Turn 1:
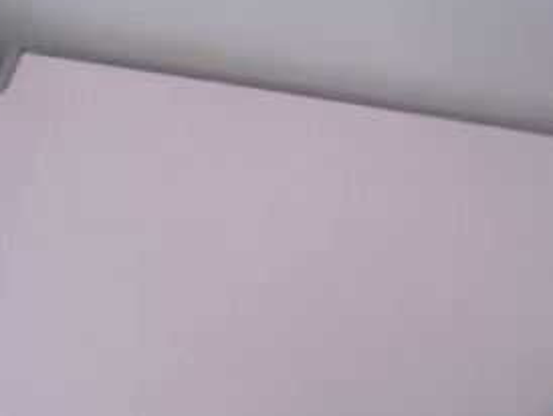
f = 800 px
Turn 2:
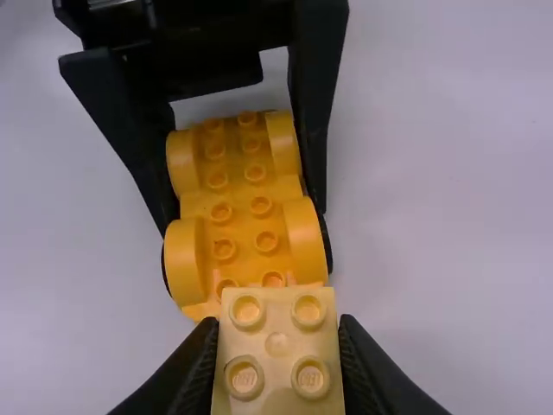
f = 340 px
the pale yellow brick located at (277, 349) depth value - 8.9 centimeters.
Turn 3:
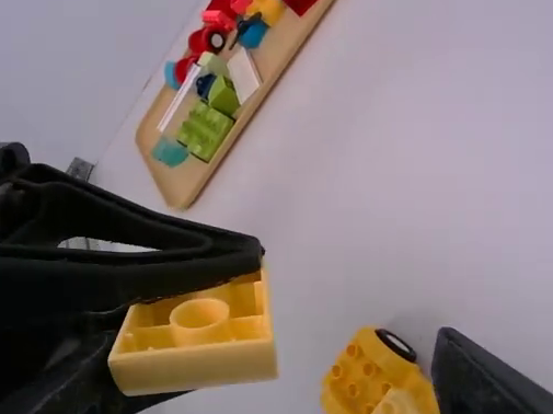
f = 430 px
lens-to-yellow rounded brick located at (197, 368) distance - 8.5 centimeters.
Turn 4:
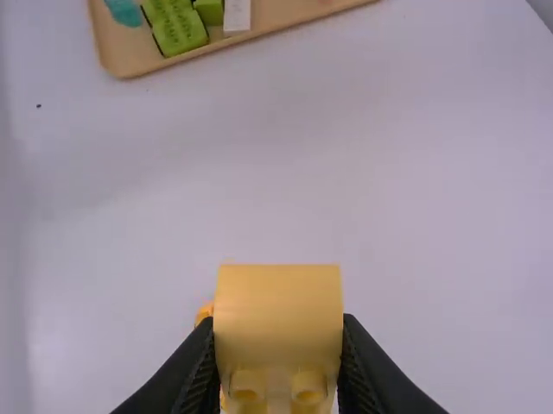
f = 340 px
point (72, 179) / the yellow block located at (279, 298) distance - 37.0 centimeters.
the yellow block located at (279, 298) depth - 8.3 centimeters.
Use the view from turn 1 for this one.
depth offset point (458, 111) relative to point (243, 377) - 8.7 centimeters.
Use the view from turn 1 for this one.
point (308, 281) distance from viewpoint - 40.9 centimeters.
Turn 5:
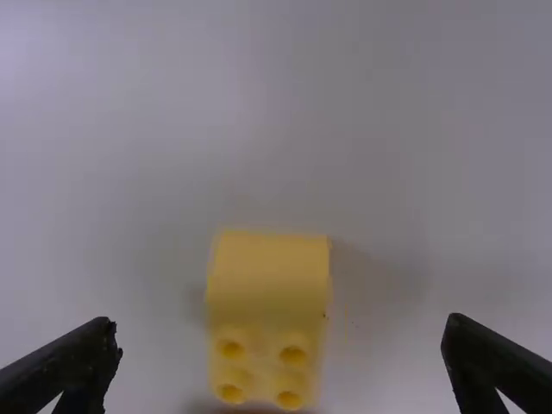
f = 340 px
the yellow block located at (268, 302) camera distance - 8.3 centimeters.
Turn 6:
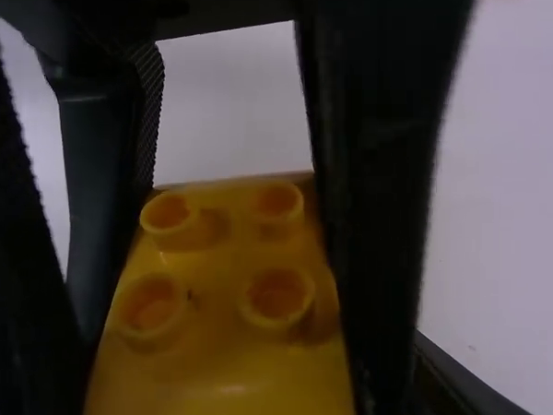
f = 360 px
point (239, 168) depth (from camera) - 16.1 centimeters.
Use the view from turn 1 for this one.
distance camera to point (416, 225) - 42.4 centimeters.
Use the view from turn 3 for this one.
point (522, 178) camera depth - 25.5 centimeters.
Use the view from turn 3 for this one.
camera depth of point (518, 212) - 25.0 centimeters.
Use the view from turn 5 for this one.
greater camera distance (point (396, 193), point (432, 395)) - Point (432, 395).
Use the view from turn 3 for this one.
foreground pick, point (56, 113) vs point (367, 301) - Point (367, 301).
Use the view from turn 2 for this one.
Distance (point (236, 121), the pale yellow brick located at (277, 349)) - 10.1 centimeters.
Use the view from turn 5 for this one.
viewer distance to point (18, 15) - 8.1 centimeters.
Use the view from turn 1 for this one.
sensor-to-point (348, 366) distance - 38.8 centimeters.
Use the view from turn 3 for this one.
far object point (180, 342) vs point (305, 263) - Point (305, 263).
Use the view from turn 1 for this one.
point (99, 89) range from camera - 46.7 centimeters.
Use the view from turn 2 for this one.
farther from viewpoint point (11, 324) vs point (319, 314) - Point (11, 324).
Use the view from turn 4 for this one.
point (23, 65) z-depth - 42.5 centimeters.
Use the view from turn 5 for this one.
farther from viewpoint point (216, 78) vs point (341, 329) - Point (341, 329).
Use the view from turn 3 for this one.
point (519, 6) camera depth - 29.9 centimeters.
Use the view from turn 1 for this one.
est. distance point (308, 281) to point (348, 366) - 4.9 centimeters.
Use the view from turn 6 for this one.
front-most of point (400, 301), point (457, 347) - Point (400, 301).
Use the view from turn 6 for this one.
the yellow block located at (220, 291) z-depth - 5.9 centimeters.
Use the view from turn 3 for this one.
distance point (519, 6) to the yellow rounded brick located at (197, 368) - 33.4 centimeters.
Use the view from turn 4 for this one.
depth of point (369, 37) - 40.0 centimeters.
